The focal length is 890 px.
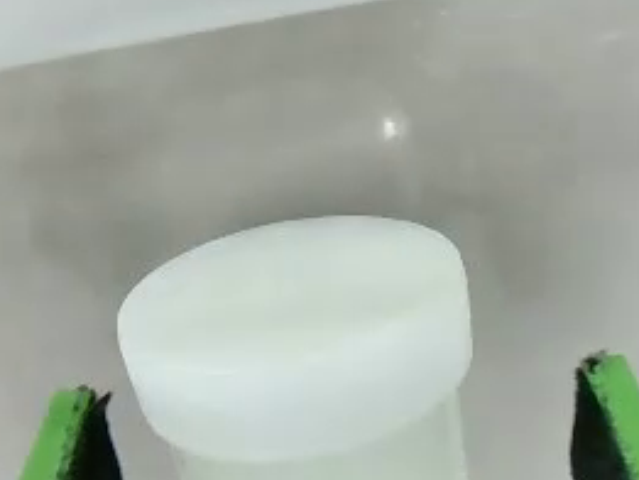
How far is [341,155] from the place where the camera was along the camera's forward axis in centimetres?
15.2

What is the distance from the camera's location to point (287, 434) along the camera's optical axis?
127 mm

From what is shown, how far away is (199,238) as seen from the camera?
0.159 metres

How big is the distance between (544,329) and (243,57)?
0.271ft

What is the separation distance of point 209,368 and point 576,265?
7.8 centimetres

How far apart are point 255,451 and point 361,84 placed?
6.2 cm

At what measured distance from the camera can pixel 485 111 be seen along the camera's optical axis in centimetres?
15.0

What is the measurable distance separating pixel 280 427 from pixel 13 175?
0.217 feet

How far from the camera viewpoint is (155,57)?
141 mm

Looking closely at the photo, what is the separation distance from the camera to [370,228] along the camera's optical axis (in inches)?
5.91

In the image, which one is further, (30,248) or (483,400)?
(483,400)

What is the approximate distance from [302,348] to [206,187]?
0.132ft

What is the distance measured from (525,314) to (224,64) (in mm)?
78

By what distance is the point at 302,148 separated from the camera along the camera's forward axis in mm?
151

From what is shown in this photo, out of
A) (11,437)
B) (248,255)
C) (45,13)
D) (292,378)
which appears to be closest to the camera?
(45,13)

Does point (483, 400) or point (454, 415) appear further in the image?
point (483, 400)

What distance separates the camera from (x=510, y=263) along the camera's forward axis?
0.167m

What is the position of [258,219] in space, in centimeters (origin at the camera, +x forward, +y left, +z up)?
(15.7, 1.1, 0.4)

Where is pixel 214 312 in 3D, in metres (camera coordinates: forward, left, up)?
(0.136, 0.016, -0.011)

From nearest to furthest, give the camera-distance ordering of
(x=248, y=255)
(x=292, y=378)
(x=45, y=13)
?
1. (x=45, y=13)
2. (x=292, y=378)
3. (x=248, y=255)

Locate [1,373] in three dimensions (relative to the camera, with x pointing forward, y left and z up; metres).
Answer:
(0.173, 0.065, -0.028)

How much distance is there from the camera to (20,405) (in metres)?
0.177
